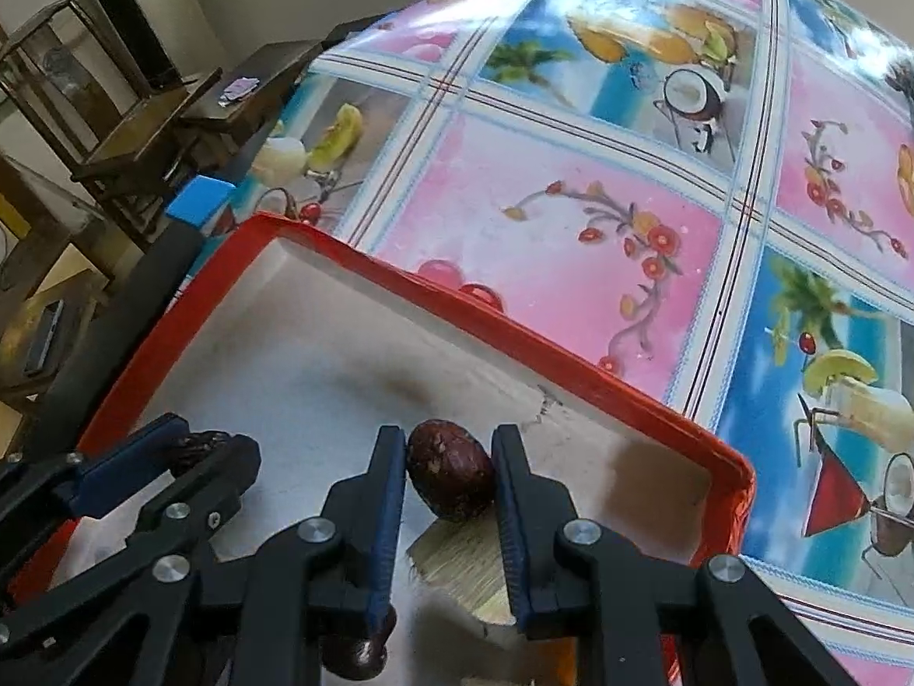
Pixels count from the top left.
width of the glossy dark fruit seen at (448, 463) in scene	19 mm
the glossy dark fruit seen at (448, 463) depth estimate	107 mm
